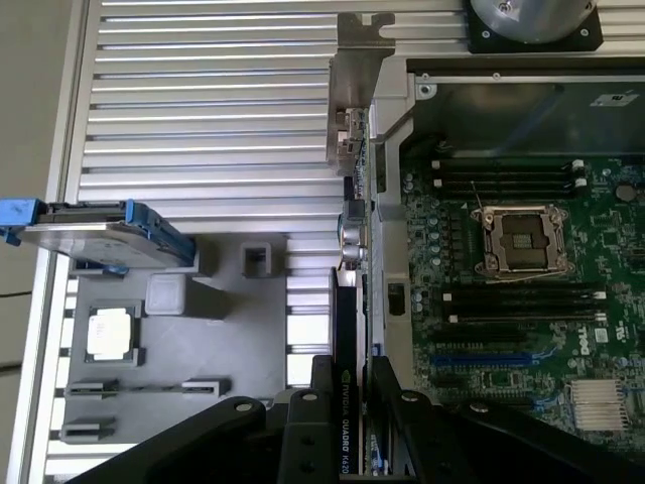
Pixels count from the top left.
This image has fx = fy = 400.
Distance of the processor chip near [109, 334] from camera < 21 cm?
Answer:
no
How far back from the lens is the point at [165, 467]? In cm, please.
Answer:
Roughly 8.4 cm from the viewpoint.
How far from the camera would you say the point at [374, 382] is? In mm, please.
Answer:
About 138 mm.
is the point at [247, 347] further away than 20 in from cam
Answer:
no
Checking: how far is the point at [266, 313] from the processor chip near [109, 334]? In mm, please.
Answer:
About 155 mm, straight-line.
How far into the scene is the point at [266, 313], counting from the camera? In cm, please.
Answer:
Around 40.8 cm.
